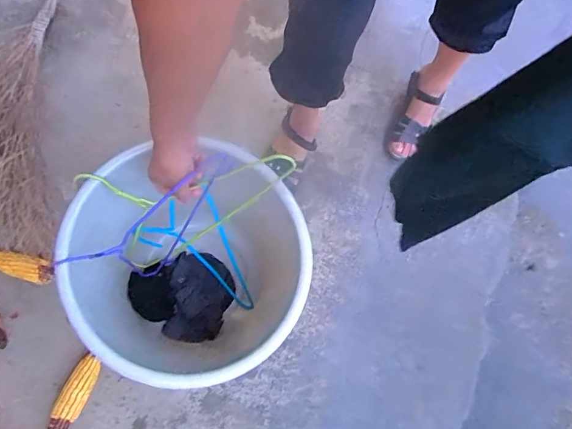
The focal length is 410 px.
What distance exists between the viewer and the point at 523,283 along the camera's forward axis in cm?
104.3

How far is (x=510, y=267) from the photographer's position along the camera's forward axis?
104.4 centimetres

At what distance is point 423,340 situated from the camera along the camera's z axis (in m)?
0.912

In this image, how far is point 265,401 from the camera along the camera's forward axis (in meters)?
0.829

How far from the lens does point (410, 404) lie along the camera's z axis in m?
0.862

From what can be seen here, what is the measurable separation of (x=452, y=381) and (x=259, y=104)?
0.759 metres

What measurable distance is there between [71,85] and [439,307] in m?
0.962

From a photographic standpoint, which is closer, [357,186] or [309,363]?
[309,363]

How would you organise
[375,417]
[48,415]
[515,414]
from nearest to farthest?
[48,415] → [375,417] → [515,414]

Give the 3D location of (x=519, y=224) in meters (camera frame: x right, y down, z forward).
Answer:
(0.617, 0.027, 1.121)

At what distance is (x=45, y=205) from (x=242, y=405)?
1.817 ft

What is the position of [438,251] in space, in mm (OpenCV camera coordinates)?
(358, 88, 988)

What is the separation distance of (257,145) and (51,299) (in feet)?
1.838

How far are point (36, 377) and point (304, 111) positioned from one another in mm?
739

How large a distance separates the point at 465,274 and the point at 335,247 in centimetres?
32.1

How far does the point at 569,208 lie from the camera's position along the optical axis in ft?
3.726

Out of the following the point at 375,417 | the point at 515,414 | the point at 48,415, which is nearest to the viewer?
the point at 48,415

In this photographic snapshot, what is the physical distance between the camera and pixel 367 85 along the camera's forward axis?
42.00 inches

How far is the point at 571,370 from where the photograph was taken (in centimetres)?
97.8

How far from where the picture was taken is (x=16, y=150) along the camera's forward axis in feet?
2.623

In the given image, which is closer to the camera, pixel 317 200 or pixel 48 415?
pixel 48 415

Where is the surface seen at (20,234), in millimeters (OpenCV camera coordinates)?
(-503, 37, 767)

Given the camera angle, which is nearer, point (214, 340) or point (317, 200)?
point (214, 340)
